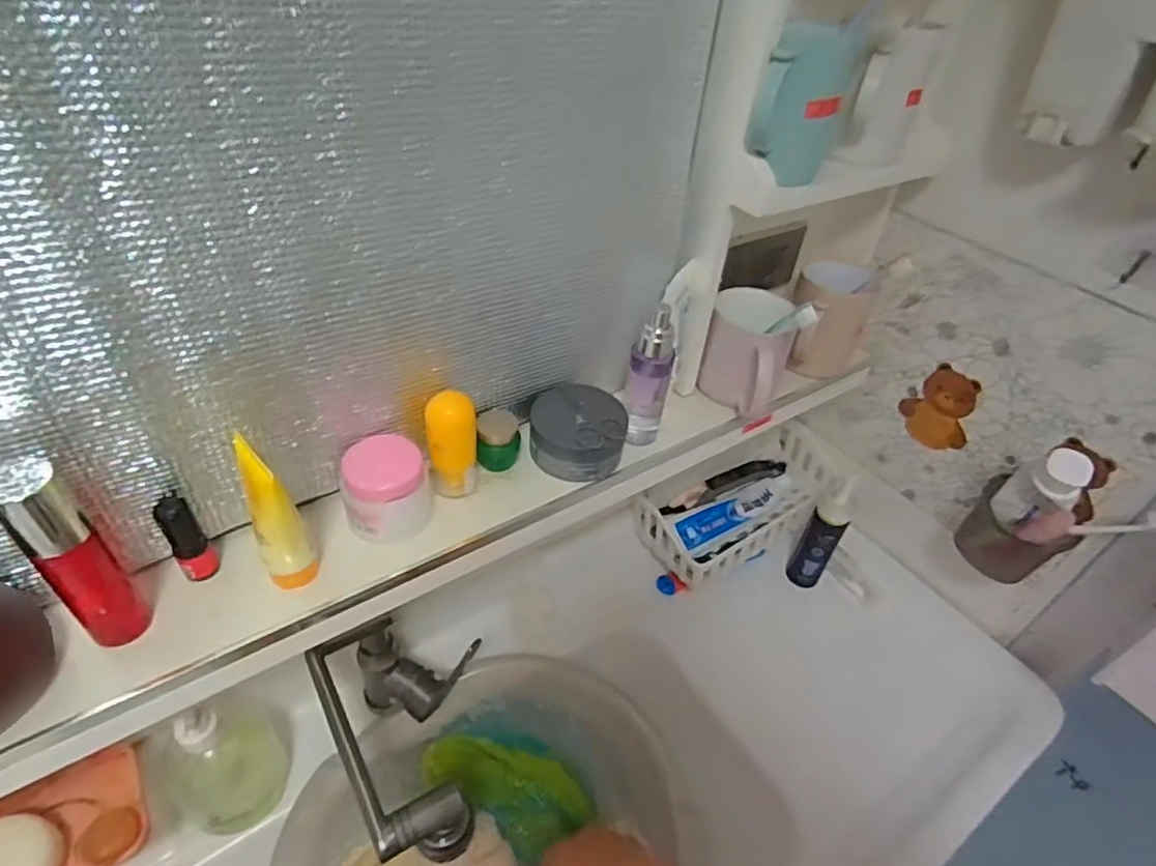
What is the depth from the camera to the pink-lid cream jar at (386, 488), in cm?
46.1
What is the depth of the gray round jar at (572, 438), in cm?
54.7
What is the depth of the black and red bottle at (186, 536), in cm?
42.1
